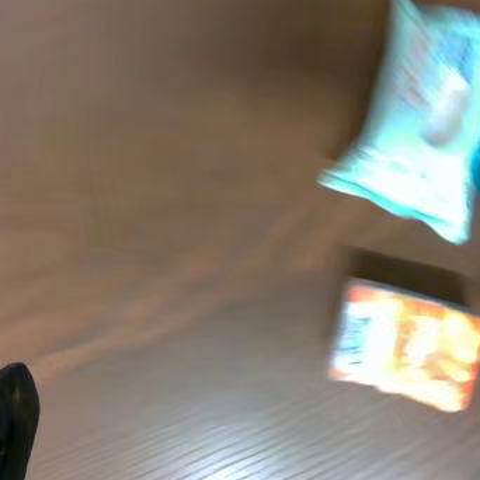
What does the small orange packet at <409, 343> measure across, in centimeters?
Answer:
7.7 centimeters
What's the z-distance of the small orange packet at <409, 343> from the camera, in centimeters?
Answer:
25.1 centimeters
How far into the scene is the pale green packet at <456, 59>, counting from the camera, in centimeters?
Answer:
25.4 centimeters
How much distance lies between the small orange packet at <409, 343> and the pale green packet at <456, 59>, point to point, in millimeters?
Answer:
161 millimeters
